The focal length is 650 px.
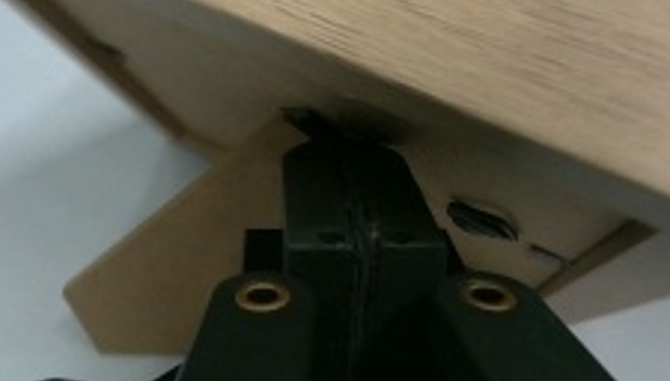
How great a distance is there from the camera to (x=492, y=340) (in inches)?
2.52

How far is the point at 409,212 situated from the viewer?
79mm

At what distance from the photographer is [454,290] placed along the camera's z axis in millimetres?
72

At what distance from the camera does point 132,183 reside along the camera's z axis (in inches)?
7.29

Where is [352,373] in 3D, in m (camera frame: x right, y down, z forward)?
(0.002, 0.022, 0.078)

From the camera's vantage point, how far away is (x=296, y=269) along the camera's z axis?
0.239 ft

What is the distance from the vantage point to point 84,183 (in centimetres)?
18.4

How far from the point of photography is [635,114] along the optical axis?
76mm

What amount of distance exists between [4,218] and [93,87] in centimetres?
5.3

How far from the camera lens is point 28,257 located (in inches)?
6.68

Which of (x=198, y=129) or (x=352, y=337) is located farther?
(x=198, y=129)

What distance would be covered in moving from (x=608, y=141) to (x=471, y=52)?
0.064 feet

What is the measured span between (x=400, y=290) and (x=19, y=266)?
0.132 m

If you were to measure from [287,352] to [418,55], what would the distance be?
31 millimetres

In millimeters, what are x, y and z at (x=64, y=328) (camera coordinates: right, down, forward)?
(-69, 35, 159)

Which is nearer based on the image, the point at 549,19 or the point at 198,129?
the point at 549,19

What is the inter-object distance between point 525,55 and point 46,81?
0.602 feet

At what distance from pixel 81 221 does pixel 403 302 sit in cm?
12.9

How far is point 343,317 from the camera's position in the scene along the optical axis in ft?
0.246

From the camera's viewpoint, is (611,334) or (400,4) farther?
(611,334)

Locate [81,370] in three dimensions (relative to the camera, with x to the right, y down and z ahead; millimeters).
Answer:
(-62, 44, 153)
